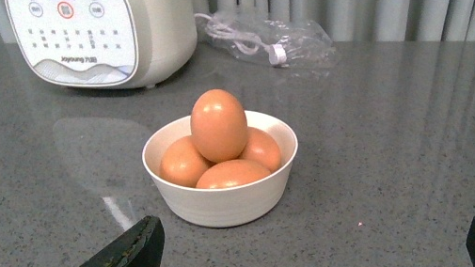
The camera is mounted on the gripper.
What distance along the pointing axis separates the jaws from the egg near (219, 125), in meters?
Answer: 0.157
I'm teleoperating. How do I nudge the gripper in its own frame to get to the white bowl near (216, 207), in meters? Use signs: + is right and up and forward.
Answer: -0.049, -0.091, 0.117
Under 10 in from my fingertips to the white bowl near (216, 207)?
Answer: Yes.
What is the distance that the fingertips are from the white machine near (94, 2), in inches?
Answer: 16.0
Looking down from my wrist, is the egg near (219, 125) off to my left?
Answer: Yes.
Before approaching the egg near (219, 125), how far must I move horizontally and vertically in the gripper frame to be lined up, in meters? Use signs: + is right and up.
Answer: -0.049, -0.051
